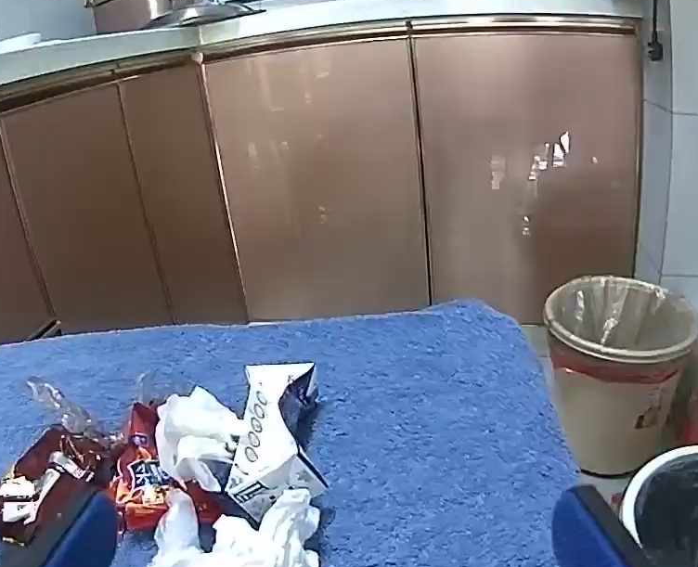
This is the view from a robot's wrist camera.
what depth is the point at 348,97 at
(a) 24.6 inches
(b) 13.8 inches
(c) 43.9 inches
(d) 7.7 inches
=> c
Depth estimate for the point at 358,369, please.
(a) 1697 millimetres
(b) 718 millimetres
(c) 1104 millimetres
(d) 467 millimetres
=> d
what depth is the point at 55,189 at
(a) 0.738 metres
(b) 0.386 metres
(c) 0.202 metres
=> a
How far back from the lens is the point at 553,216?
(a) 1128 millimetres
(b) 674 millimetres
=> a
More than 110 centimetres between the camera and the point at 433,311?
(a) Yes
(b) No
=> b
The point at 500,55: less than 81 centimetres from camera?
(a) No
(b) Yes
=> a
